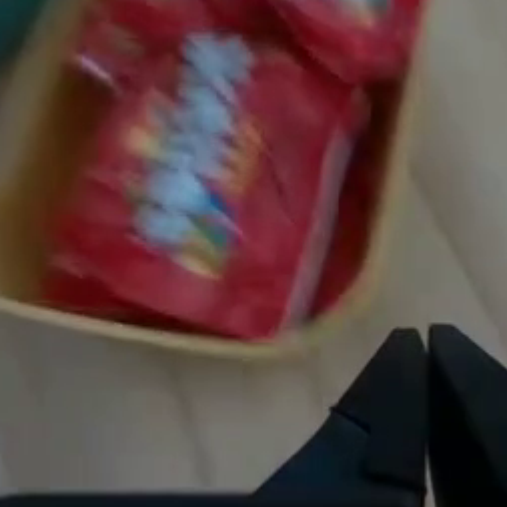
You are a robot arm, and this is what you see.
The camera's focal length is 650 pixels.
1. With the gripper opened to 3 cm, will the red candy at pixel (193, 227) fit between the fingers? Answer yes or no.
No
